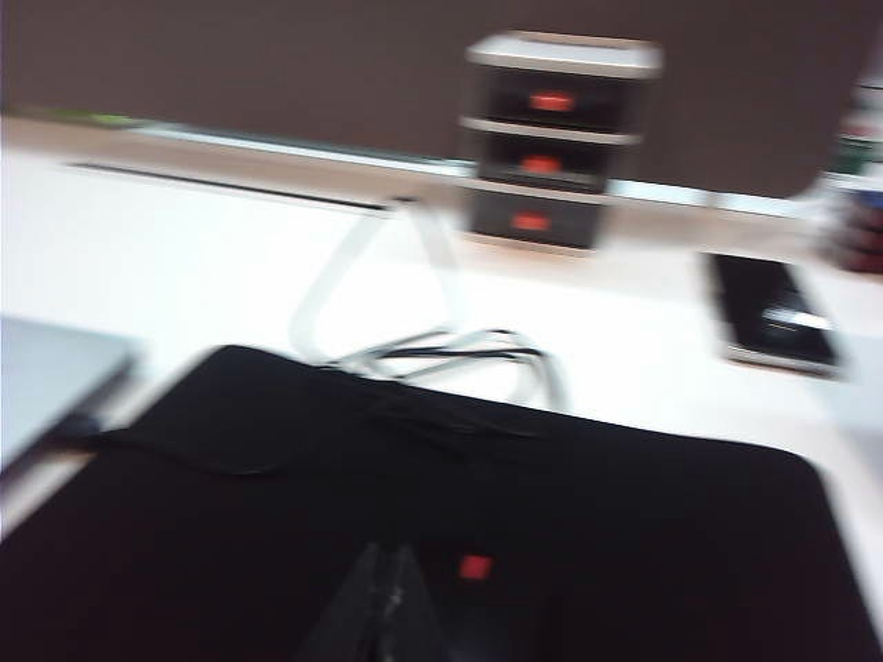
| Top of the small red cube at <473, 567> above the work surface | 23 mm |
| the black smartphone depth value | 440 mm |
